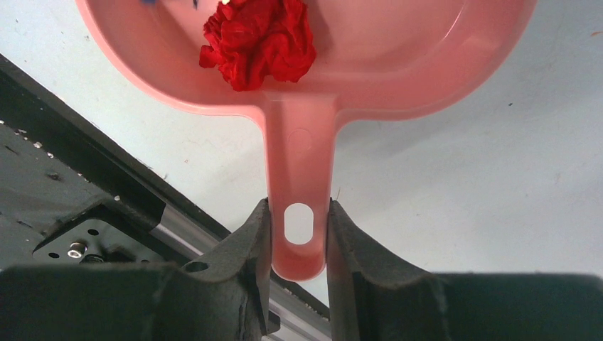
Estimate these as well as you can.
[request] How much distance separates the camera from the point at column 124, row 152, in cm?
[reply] 18.2
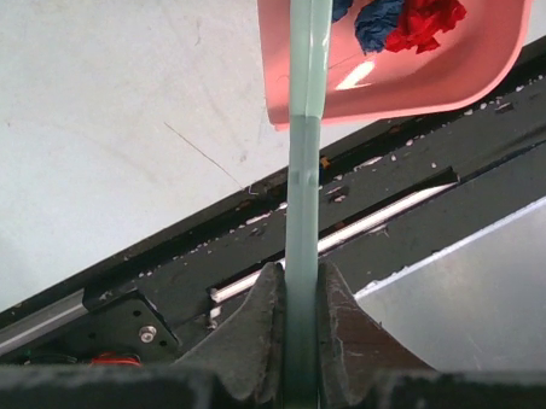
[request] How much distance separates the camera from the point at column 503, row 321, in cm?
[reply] 53.7
